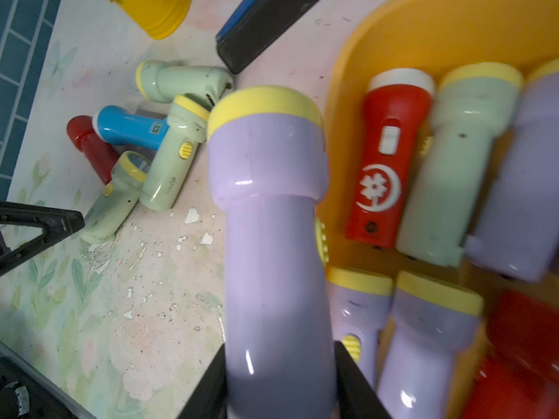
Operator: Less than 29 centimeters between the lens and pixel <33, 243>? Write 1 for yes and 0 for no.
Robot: 1
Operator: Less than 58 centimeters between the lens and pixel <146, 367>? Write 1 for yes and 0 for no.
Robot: 1
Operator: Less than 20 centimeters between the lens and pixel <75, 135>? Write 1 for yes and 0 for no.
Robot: 0
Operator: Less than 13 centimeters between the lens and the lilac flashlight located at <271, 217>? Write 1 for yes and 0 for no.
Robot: 1
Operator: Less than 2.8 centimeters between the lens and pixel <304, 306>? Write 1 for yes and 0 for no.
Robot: 0
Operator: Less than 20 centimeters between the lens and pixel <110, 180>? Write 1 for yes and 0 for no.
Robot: 0
